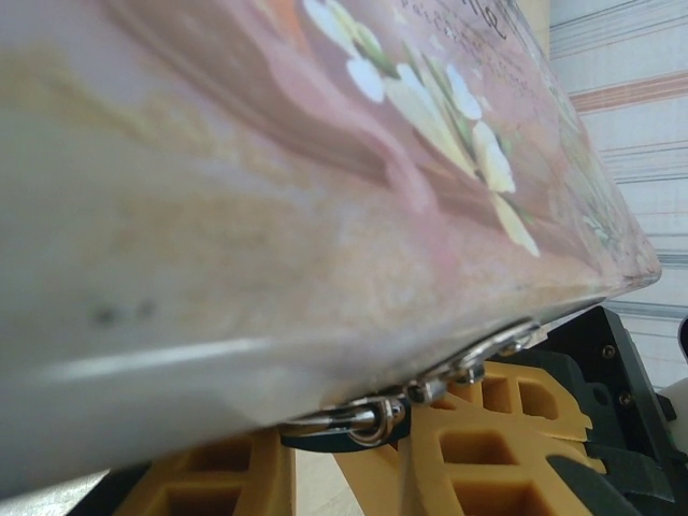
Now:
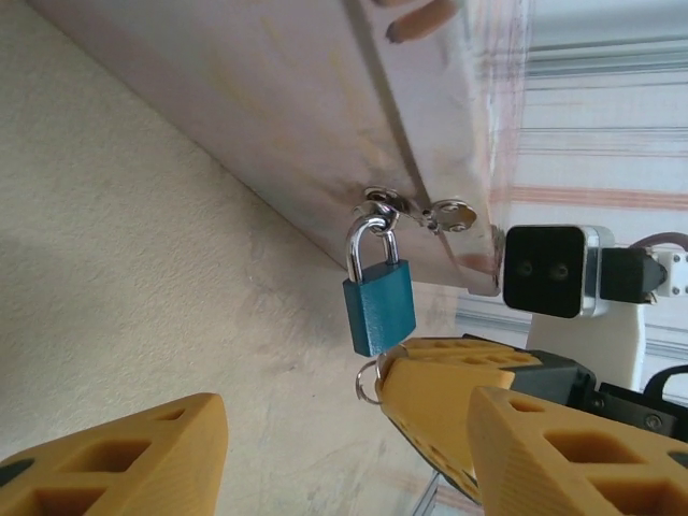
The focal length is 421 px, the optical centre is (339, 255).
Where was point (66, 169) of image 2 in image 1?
out of view
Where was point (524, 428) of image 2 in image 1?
on the gripper
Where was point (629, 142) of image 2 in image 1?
out of view
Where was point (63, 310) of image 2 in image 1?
out of view
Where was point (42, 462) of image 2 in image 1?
on the gripper
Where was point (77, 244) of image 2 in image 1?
out of view
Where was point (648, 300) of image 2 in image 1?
moved
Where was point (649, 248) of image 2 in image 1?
moved
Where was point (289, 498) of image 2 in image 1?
out of view
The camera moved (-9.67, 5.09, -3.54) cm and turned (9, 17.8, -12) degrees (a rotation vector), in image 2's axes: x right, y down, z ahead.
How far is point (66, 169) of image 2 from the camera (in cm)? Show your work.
Same point in image 1: out of view, so can't triangulate
Estimated depth ≈ 9.5 cm
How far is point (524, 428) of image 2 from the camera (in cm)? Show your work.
Same point in image 1: it moves with the camera, so can't triangulate
Estimated depth ≈ 7.1 cm
